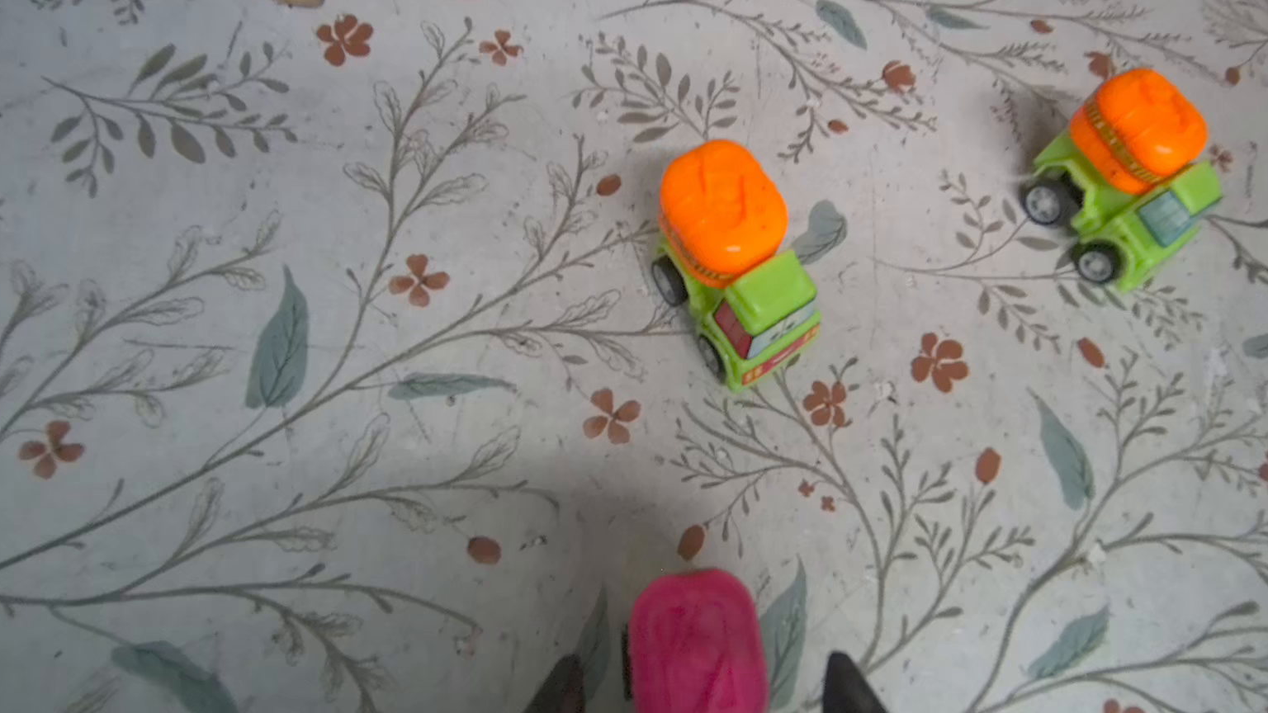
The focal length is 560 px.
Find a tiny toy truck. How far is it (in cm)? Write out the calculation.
Location: (1116, 186)
Endpoints: (1070, 124), (1187, 241)
Size in the image = sqrt((1187 - 1070)**2 + (241 - 124)**2) = 165 px
Physical size ~ 4.3 cm
Distance = focal length * physical size / size in the image = 560 * 4.3 / 165 = 14.6 cm
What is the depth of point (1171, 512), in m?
0.154
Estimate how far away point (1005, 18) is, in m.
0.198
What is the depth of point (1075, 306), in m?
0.169
